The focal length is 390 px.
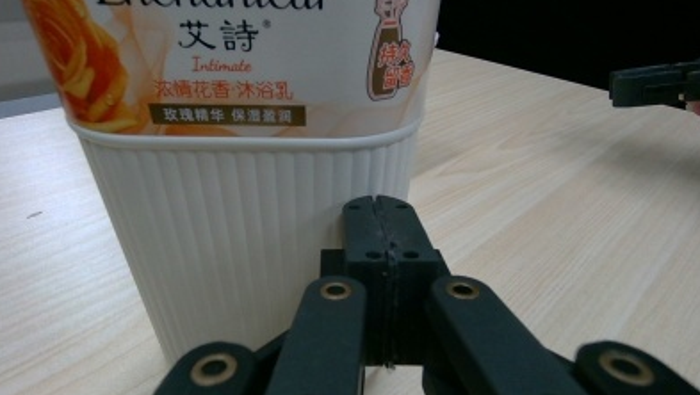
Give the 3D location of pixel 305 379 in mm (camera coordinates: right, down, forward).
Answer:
(-6, 24, 50)

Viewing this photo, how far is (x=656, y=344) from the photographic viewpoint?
0.594 feet

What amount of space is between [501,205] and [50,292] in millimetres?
277

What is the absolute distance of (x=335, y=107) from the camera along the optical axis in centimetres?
10.4

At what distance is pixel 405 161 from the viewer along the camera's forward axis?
107 mm

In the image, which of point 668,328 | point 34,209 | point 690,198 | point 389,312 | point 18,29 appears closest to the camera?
point 389,312

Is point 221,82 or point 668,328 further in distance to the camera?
point 668,328

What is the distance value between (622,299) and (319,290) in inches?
8.00

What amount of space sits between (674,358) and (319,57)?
0.204 metres

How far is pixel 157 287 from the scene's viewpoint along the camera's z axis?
129mm

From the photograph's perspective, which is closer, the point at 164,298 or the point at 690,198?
the point at 164,298

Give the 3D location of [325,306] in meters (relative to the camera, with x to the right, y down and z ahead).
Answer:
(-0.004, 0.019, 0.066)

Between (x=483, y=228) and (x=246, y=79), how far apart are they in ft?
0.649

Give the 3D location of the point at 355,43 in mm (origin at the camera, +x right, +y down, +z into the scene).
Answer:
(1, -32, 81)

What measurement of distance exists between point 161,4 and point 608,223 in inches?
11.11

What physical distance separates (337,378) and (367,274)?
2.8 centimetres

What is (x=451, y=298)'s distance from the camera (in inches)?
2.70

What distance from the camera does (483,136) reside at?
0.370m

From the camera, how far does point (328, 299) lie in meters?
0.067

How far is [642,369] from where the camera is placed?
2.13 inches

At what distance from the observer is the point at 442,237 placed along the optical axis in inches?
9.64

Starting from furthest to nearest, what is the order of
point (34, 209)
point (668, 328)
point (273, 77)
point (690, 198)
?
point (690, 198) > point (34, 209) > point (668, 328) > point (273, 77)

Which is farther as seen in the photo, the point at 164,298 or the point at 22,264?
the point at 22,264
